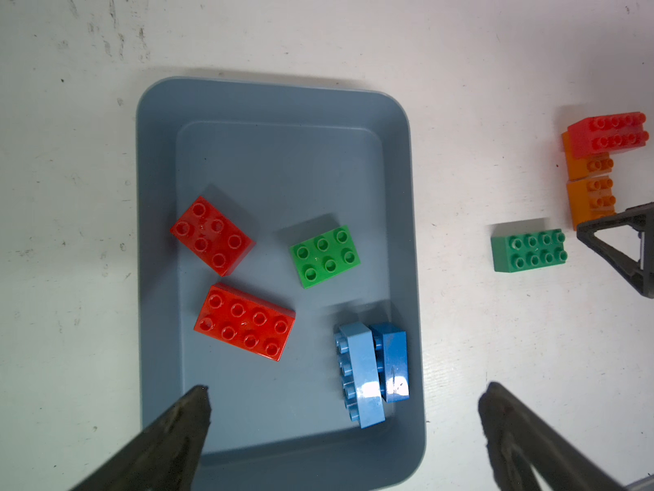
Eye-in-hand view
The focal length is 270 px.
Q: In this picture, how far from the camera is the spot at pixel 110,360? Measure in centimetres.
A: 21.2
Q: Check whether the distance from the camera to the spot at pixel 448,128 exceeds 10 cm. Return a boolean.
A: True
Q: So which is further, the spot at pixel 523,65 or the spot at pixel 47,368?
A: spot at pixel 523,65
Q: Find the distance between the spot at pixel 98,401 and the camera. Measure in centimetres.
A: 21.0
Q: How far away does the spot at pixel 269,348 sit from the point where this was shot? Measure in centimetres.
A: 20.3
